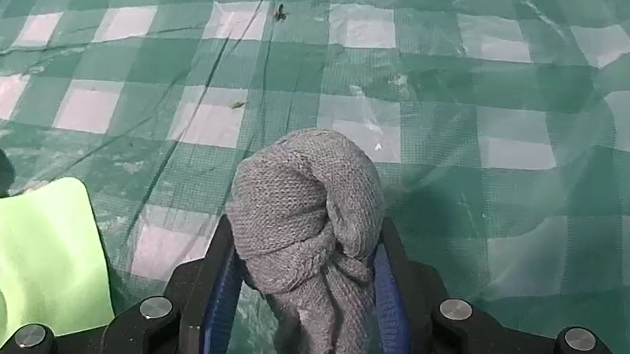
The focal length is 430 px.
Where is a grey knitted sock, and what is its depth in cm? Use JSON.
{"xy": [307, 197], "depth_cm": 10.0}
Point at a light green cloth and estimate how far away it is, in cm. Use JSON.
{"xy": [30, 256], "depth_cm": 14.7}
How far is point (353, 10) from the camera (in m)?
0.22
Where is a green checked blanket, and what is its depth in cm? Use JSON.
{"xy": [514, 70], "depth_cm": 18.9}
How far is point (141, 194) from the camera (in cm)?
16.9
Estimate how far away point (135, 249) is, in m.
0.16
